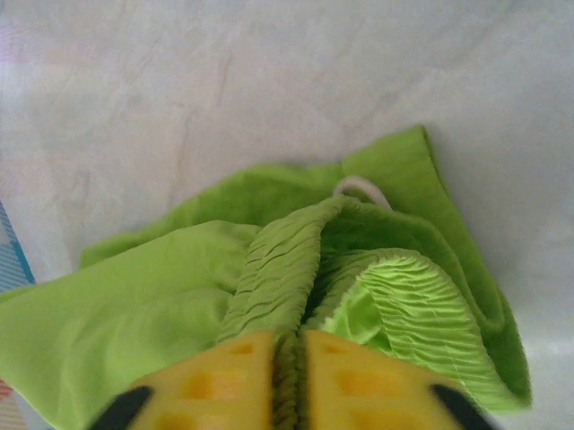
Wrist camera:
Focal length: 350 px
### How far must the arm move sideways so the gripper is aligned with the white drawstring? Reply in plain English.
Roughly 4.0 centimetres right for the white drawstring.

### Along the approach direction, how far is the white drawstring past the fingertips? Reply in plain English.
13.0 centimetres from the fingertips.

